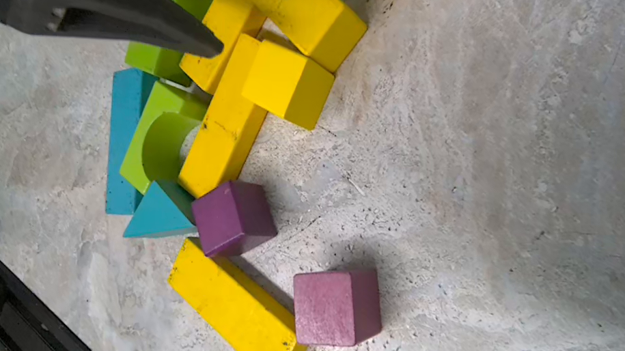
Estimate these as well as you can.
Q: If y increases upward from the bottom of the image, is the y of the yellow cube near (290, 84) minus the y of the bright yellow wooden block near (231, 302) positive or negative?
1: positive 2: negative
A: 1
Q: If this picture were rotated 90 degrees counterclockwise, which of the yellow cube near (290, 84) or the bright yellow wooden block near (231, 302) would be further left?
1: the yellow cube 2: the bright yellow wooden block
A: 1
